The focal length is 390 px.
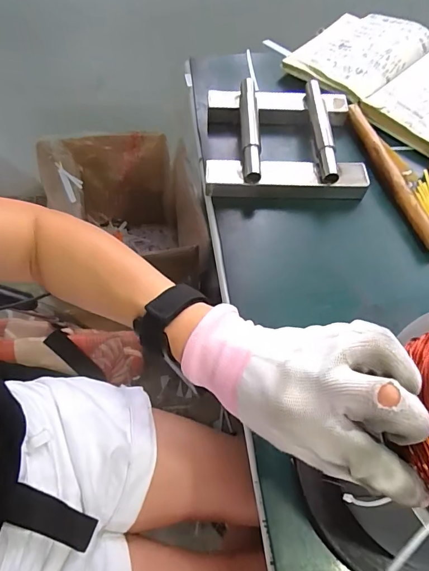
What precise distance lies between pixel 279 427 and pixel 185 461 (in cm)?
35.4

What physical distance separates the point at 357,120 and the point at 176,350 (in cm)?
43.9

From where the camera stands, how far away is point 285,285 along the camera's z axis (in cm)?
47.0

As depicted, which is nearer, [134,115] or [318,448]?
[318,448]

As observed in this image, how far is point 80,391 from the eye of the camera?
51.7 cm

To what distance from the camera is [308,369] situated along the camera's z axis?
0.198 meters

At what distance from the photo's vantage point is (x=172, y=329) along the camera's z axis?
0.896ft

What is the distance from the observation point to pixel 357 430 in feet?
0.619

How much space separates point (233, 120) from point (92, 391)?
42.2 cm

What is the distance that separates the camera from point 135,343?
650 mm

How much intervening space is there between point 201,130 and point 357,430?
46.2cm

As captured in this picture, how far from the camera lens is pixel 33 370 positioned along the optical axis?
0.539 m

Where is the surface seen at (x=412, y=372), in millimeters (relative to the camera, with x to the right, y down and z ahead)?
(94, 41, 185)

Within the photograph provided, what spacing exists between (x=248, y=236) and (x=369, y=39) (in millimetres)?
425

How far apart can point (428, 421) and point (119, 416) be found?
1.338 ft

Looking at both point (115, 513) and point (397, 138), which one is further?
point (397, 138)

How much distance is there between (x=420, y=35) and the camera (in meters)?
0.607

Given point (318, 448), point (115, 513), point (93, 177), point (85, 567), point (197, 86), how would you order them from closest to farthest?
point (318, 448) < point (85, 567) < point (115, 513) < point (197, 86) < point (93, 177)

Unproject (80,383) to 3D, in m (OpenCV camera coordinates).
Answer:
(-0.186, 0.137, 0.540)

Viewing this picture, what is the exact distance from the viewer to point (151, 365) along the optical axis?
1.095m

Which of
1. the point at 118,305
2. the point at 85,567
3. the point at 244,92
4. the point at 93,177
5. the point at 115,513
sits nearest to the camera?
the point at 118,305

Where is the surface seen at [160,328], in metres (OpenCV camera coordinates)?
(-0.038, 0.030, 0.276)

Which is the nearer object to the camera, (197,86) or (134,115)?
(197,86)
